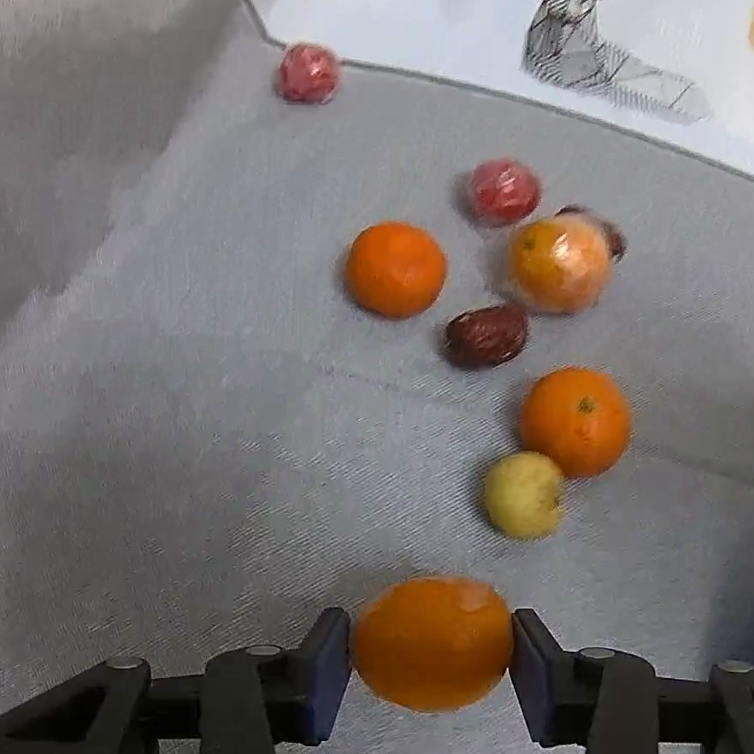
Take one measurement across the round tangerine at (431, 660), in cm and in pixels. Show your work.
True span ≈ 3.1 cm
Edges: (431, 576), (431, 710)
Span in the image = 710 - 576 = 134 px
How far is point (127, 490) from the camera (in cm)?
19.6
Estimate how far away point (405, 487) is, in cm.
21.1
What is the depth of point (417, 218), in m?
0.264
